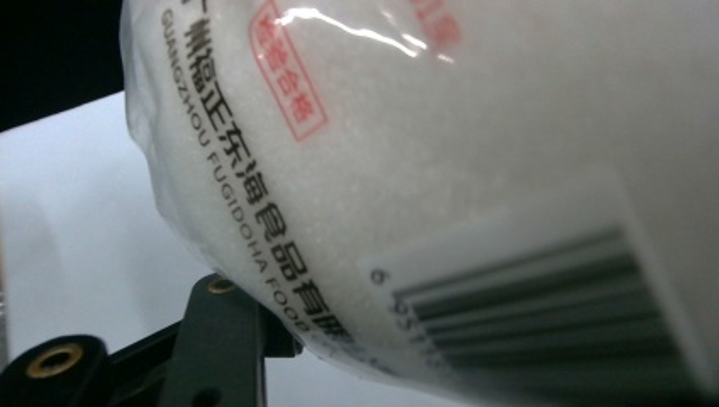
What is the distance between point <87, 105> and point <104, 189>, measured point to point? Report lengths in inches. 4.6 in
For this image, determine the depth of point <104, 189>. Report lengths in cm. 23.6 cm
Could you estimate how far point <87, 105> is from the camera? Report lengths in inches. 12.0 in
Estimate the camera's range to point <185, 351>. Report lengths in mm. 64 mm
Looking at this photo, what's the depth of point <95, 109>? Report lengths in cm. 30.0 cm
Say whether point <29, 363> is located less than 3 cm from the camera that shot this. no
